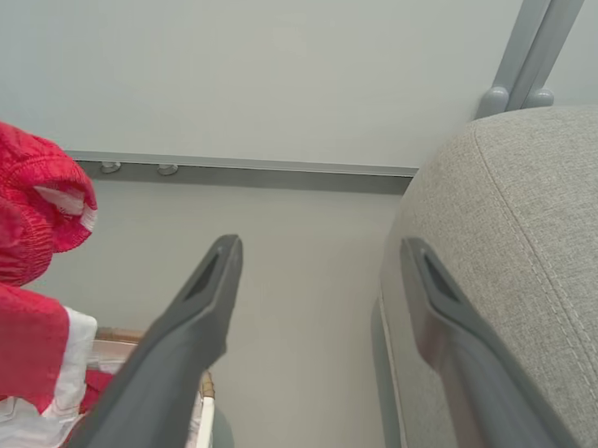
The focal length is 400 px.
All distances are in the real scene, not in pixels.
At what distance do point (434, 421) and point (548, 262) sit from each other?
0.447 ft

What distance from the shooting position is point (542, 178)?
0.878 feet

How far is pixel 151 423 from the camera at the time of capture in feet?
0.208

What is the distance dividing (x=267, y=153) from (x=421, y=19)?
1.037ft

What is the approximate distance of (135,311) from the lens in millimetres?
576

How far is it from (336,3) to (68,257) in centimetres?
55.7

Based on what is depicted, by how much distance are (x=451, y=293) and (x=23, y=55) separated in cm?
71.6

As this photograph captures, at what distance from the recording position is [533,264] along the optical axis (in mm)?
233

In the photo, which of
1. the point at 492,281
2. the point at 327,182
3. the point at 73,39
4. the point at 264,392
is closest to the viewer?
the point at 492,281

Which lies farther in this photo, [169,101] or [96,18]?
[169,101]

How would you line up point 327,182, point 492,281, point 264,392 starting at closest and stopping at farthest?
point 492,281
point 264,392
point 327,182

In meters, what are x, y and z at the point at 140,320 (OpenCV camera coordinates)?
(-0.220, 0.137, 0.564)

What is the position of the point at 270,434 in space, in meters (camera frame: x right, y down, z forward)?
(-0.033, 0.245, 0.466)

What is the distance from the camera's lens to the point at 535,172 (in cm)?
27.4

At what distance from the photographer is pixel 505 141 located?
0.308 m

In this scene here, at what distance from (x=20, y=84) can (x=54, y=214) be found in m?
0.488

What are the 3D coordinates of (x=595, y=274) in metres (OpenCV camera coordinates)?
(0.161, 0.028, 0.211)

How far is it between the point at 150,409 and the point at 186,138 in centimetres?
66.0

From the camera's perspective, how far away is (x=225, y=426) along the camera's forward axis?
1.545 ft

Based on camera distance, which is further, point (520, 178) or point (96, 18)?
point (96, 18)

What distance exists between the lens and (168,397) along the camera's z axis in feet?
0.224

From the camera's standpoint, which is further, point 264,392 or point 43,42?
point 43,42

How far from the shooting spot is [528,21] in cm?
52.2
